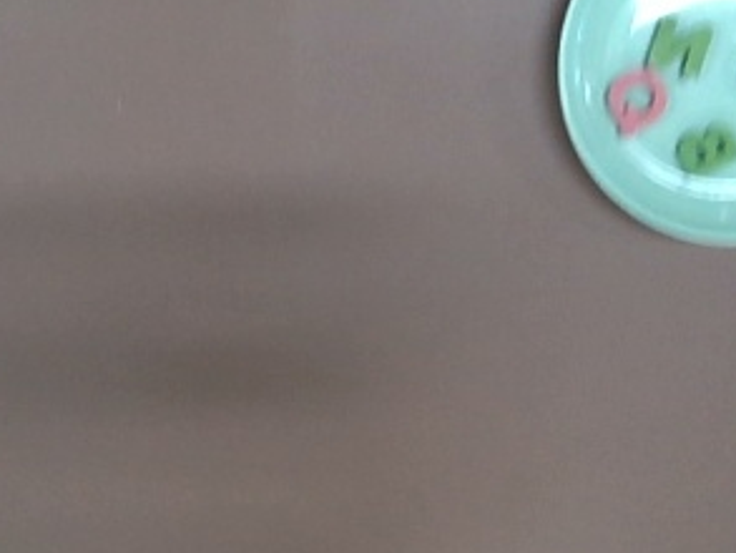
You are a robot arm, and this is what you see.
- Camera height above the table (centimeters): 57
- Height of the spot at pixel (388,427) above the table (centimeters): 0
